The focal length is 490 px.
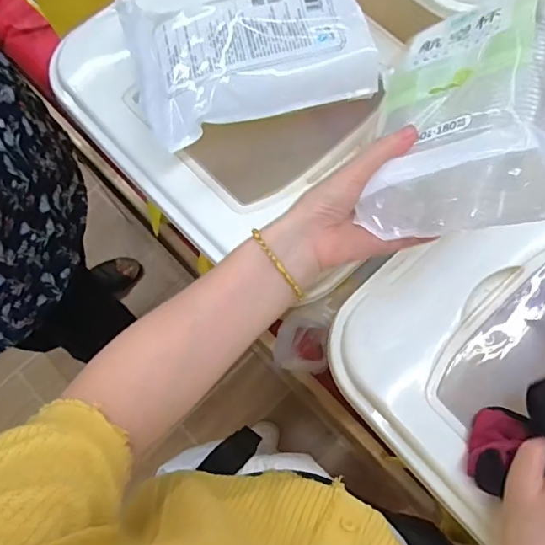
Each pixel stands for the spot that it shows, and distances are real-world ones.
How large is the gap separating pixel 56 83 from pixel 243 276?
0.401 m

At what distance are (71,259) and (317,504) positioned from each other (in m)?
0.511

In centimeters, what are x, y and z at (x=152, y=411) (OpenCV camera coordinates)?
(-8.8, 10.3, 36.6)

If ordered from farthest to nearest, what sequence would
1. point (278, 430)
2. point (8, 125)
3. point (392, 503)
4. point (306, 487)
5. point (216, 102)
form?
point (278, 430), point (392, 503), point (8, 125), point (216, 102), point (306, 487)

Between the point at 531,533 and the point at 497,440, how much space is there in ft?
0.260

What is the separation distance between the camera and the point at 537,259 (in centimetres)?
48.8

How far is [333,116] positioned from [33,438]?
17.81 inches

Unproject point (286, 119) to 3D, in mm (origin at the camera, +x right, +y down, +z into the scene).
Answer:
(18, -178, 587)

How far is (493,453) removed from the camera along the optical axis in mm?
400

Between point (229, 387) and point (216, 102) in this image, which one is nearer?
point (216, 102)

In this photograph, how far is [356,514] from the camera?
0.381 m

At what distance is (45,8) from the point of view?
762 mm

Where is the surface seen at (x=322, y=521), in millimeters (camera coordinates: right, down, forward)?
(39, 194, 372)

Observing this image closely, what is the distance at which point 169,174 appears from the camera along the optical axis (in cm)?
55.0

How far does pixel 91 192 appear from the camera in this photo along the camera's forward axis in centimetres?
162.6

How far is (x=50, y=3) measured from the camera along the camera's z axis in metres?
0.756

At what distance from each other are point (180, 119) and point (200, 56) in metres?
0.066

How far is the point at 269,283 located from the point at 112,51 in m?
0.336

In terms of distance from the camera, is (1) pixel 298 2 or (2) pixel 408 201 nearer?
(2) pixel 408 201

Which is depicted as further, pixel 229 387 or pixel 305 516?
pixel 229 387

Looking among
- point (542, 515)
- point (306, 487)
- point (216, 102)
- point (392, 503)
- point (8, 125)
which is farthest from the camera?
point (392, 503)

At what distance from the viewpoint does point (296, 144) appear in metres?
0.601

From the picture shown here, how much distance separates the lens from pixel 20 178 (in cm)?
59.0
